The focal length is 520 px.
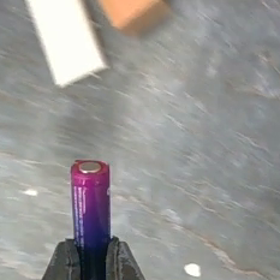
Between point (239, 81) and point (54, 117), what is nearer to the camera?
point (239, 81)

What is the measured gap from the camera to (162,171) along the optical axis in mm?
268

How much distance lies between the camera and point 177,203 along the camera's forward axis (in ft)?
0.874

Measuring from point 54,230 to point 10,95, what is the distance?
79mm

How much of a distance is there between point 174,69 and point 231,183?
2.49 inches

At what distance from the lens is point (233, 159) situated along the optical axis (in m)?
0.259

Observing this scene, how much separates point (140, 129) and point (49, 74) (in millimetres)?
59

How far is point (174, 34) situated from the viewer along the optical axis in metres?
0.266

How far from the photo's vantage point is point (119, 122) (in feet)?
0.898

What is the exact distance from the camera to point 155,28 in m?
0.268

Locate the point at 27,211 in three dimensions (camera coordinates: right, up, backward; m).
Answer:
(-0.064, -0.041, -0.289)

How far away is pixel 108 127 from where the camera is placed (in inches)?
10.84

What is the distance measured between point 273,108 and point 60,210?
12.3 cm

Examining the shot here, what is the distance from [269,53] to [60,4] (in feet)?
0.360

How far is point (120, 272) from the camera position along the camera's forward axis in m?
0.111

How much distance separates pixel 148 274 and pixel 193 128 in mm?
80

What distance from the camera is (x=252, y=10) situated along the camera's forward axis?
10.07 inches

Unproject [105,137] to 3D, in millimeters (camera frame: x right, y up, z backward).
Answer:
(-19, 1, -276)

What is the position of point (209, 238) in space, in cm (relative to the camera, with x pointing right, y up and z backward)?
(3.5, -5.0, -26.2)

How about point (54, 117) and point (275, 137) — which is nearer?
point (275, 137)
